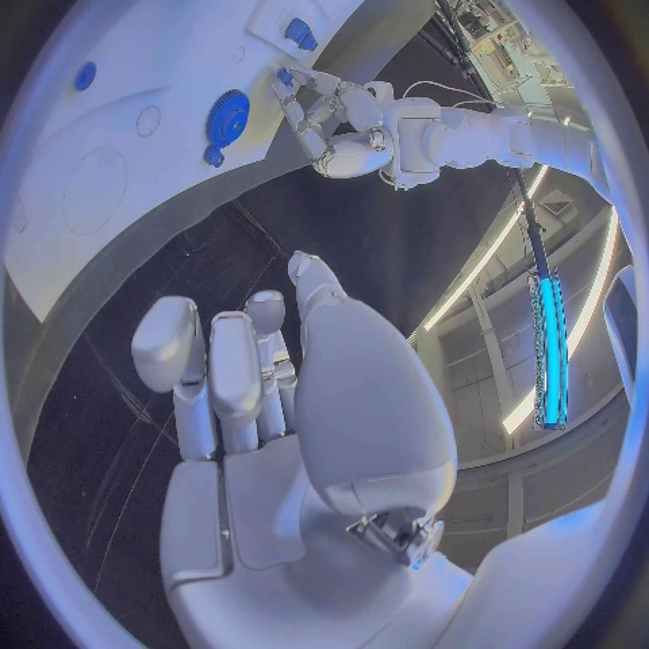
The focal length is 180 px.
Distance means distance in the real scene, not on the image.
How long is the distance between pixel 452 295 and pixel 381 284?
5.302ft

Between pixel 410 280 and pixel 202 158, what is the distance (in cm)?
118.0

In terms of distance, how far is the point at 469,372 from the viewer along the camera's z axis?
2139mm

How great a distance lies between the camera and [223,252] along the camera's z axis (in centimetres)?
73.5

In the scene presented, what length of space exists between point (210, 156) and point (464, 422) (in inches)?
125.55

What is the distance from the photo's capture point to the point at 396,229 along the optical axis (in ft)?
3.053

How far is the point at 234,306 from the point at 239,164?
21.59 inches

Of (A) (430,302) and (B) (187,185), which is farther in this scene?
(A) (430,302)

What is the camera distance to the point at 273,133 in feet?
0.862

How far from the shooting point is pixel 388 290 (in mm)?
1118

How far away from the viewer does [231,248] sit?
764 mm

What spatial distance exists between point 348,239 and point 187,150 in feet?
3.017

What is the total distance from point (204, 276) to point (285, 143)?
0.549 m

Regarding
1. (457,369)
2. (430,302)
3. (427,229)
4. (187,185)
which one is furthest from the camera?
(457,369)

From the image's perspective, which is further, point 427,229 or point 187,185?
point 427,229

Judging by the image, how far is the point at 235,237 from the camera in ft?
2.566

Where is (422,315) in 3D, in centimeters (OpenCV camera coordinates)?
(76.2, -4.6, 120.2)

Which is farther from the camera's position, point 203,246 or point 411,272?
point 411,272

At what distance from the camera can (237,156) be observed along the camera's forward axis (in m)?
0.227

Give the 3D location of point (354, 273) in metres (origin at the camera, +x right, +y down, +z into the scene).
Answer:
(0.223, -0.240, 1.072)

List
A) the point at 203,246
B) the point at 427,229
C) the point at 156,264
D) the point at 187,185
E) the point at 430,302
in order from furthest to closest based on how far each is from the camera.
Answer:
the point at 430,302 > the point at 427,229 > the point at 203,246 > the point at 156,264 > the point at 187,185

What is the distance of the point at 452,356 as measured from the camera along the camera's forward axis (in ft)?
8.010

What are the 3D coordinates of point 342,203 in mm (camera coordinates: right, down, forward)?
(130, -505, 874)
